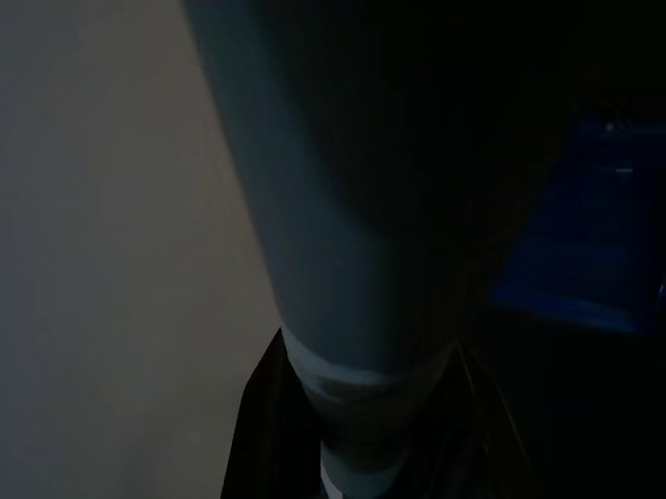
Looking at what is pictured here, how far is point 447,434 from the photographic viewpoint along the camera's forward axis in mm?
66

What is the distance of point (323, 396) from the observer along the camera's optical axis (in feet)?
0.218

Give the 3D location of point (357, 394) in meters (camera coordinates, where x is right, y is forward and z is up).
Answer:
(0.003, 0.063, -0.022)

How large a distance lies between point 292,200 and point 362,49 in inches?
0.82

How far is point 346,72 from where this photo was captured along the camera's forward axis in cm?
4.7

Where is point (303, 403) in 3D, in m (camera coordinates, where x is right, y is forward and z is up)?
(-0.005, 0.068, -0.025)

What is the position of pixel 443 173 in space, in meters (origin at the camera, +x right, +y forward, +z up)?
(0.013, 0.051, 0.009)

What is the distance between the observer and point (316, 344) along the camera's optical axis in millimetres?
61

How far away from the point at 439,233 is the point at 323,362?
0.025 meters

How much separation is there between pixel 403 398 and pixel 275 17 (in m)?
0.055

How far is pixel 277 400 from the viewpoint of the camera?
6.4 cm

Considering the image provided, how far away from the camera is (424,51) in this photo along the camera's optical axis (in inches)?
1.76

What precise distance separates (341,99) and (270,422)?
0.046 metres

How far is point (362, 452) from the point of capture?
75mm

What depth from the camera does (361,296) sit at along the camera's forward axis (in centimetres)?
6.0

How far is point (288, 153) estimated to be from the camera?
0.175 ft

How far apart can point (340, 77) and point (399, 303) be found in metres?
0.031
